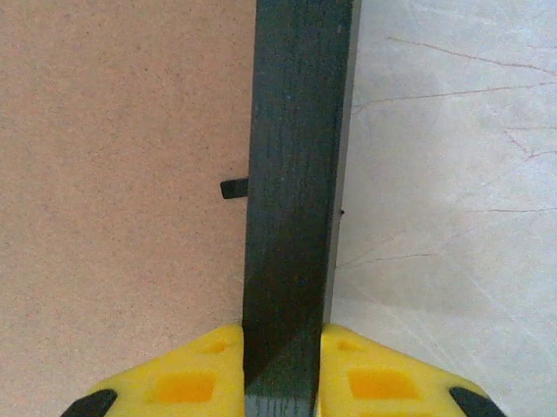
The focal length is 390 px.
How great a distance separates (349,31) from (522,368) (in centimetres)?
9.5

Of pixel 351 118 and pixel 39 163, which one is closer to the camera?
pixel 351 118

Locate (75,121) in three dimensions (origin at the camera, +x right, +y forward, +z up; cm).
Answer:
(-6.3, 11.7, 2.7)

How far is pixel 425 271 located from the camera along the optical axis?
4.00 inches

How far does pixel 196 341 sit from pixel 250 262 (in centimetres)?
2.0

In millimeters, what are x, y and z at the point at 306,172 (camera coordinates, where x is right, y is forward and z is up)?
(6, 79, 7)

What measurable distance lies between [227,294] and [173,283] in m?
0.018

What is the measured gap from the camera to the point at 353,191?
0.102 metres

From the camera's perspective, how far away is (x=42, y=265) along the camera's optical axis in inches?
5.20

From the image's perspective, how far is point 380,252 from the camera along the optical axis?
0.103 metres

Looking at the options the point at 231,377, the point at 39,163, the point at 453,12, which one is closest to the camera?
the point at 231,377

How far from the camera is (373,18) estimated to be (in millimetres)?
92

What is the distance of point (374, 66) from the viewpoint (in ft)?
0.309

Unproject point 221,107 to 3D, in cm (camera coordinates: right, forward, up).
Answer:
(-1.6, 10.5, 2.8)

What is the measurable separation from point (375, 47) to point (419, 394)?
76 mm

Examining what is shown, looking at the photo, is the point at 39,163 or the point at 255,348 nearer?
the point at 255,348

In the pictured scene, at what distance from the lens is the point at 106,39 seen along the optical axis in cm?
10.9

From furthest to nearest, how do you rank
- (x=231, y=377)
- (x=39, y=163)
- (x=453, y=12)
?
(x=39, y=163), (x=453, y=12), (x=231, y=377)

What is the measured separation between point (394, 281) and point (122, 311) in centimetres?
8.8

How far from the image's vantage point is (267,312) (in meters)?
0.088

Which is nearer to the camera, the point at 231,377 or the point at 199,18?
the point at 231,377

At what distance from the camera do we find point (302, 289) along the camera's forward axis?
0.084m

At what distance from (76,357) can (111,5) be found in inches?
4.65
